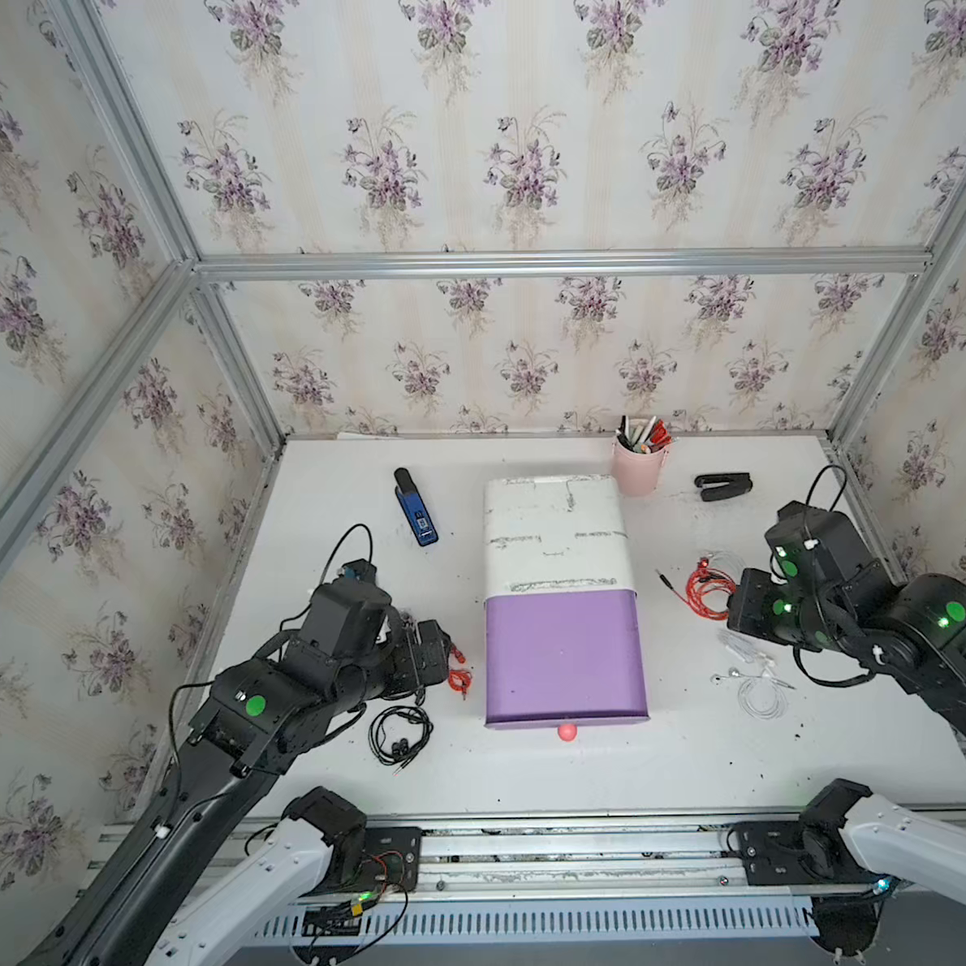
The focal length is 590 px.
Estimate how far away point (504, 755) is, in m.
0.835
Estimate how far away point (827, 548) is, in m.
0.480
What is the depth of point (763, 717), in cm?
86.1
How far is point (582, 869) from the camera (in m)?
0.742
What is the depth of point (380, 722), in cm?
85.6
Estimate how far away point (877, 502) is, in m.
1.172
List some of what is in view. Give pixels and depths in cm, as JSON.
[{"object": "black stapler", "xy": [733, 483], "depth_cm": 113.0}, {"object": "pink pen holder cup", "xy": [641, 448], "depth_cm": 104.3}, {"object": "white drawer cabinet", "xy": [538, 532], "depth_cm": 79.7}]
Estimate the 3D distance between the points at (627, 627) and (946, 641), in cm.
40.2
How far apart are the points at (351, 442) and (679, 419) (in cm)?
69.4
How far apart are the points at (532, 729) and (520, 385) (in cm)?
69.4
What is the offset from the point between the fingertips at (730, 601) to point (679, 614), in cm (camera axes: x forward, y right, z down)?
1.0, -5.8, 1.8
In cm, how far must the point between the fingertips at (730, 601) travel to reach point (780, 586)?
11.4
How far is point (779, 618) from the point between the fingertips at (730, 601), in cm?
13.0
